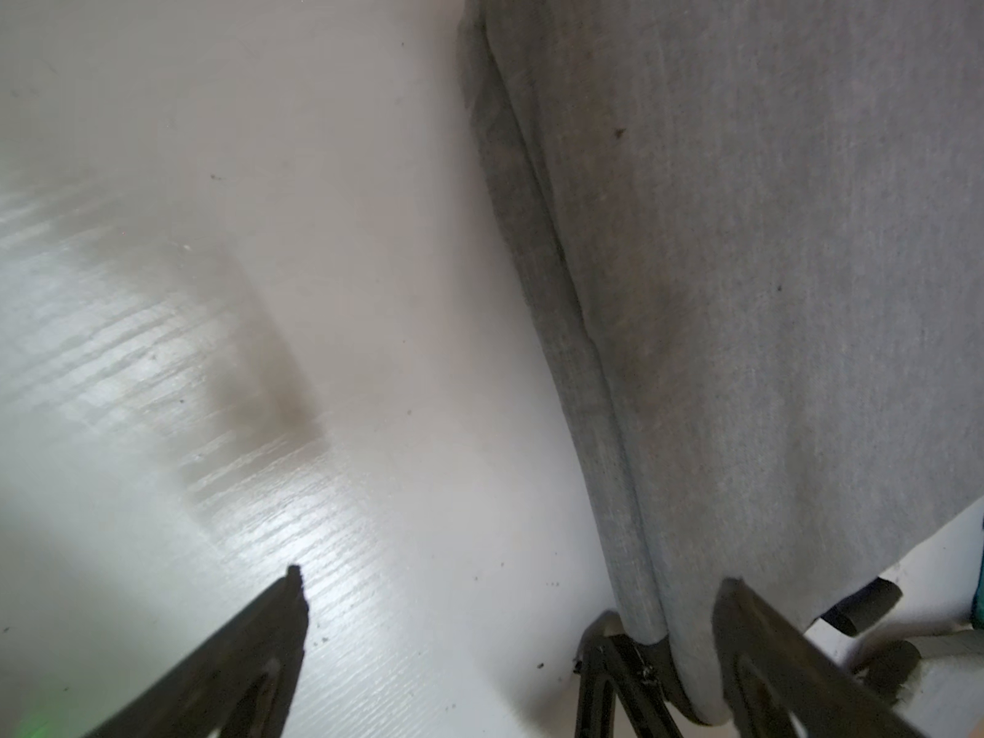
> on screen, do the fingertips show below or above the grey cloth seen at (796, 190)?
below
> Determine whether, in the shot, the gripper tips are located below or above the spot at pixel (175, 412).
below
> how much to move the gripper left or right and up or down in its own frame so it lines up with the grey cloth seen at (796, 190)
right: 89 millimetres; up: 76 millimetres
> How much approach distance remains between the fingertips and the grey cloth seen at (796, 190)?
75 millimetres
